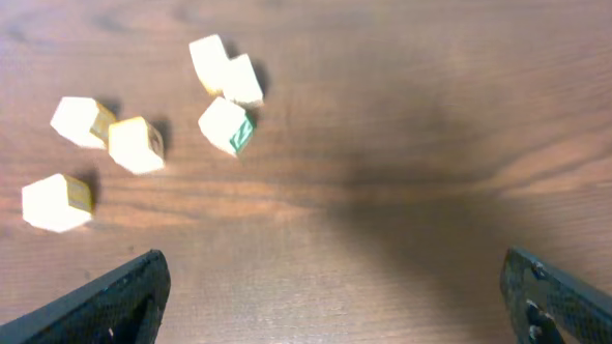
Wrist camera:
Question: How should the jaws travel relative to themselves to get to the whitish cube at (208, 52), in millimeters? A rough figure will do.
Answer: Left by 112 mm, up by 30 mm, forward by 249 mm

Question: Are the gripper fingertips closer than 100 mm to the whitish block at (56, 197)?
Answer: Nope

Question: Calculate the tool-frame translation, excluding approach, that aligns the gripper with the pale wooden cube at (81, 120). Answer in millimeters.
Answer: Left by 216 mm, down by 21 mm

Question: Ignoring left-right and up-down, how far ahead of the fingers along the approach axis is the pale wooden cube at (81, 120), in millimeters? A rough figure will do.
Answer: 203 mm

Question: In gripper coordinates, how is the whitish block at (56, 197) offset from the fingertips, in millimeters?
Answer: Left by 215 mm, down by 67 mm, forward by 151 mm

